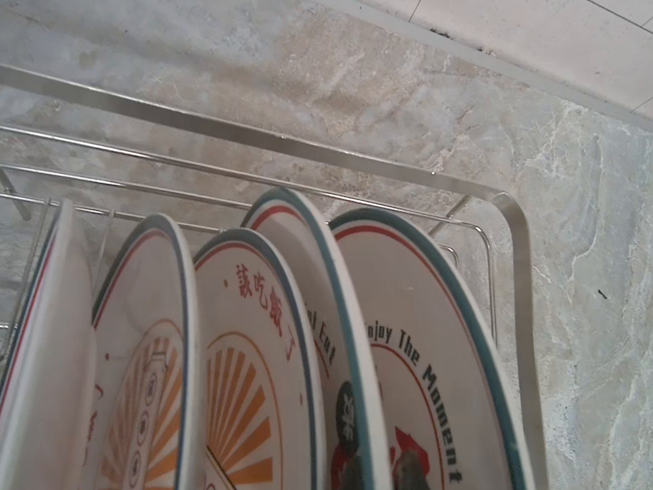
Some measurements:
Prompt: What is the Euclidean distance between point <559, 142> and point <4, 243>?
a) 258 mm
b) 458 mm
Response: b)

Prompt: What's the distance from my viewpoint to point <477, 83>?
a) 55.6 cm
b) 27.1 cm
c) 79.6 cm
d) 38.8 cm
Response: d)

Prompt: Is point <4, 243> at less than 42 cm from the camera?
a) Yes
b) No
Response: a)

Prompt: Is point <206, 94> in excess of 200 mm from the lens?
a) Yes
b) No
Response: a)

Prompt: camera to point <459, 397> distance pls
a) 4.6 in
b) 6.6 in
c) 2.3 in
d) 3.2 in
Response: a)

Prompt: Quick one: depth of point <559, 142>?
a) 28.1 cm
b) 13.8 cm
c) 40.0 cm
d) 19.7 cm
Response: c)

